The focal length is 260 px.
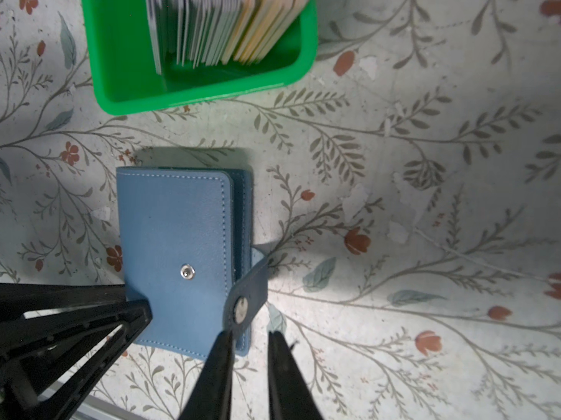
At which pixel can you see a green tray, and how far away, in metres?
(118, 54), 0.108 metres

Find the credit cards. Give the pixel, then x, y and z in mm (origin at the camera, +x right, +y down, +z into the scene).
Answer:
(226, 17), at (-19, -64, 87)

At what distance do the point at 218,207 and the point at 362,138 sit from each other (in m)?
0.076

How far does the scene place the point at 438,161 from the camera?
0.405 ft

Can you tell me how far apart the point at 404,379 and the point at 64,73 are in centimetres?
26.3

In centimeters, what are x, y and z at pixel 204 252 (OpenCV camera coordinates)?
(-4.0, 2.1, 13.3)

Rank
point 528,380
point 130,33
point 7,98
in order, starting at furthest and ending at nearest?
1. point 7,98
2. point 528,380
3. point 130,33

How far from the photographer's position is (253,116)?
13.4cm

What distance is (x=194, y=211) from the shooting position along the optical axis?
129mm

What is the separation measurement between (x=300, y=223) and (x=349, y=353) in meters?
0.071

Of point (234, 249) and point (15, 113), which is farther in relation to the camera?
point (15, 113)

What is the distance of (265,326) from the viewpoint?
15.4cm

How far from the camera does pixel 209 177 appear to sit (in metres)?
0.124

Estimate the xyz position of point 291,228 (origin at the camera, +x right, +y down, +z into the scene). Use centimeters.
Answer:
(0.5, 0.9, 14.1)

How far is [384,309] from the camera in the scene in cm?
14.0

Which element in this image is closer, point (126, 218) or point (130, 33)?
point (130, 33)

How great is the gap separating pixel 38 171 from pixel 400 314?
249 mm

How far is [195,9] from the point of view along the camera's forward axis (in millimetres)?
88

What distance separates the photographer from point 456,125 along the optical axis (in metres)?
0.120
